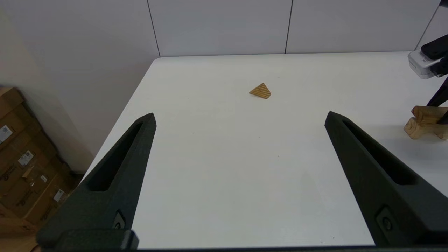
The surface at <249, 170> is 0.0 cm above the table.
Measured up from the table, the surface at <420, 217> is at 22.9 cm.
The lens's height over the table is 29.1 cm.
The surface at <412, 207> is 22.9 cm above the table.
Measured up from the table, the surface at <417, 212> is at 22.9 cm.
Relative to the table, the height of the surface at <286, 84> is 0.0 cm.
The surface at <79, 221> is 23.4 cm above the table.
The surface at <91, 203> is 23.2 cm above the table.
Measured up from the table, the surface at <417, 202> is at 22.8 cm.
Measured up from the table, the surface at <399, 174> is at 22.4 cm.
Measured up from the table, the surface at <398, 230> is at 21.9 cm.
